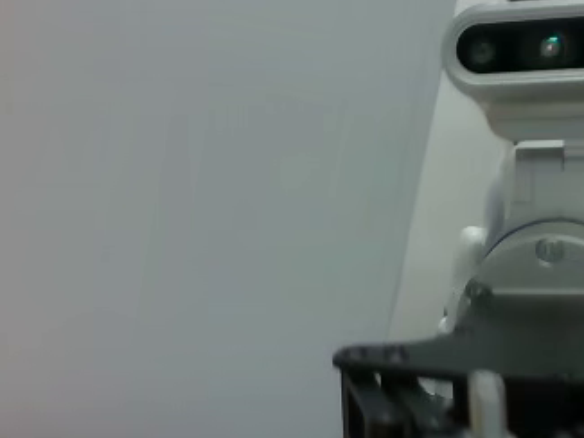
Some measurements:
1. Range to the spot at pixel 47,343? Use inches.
Roughly 30.7 in.
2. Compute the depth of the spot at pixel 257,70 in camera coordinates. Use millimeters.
It's roughly 763 mm from the lens.
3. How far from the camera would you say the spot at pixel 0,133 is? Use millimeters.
It's about 750 mm away.
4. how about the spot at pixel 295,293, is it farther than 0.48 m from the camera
Yes
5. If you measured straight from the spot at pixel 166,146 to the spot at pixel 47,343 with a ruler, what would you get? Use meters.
Roughly 0.164 m.
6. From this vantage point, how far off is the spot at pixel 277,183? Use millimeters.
The depth is 779 mm.
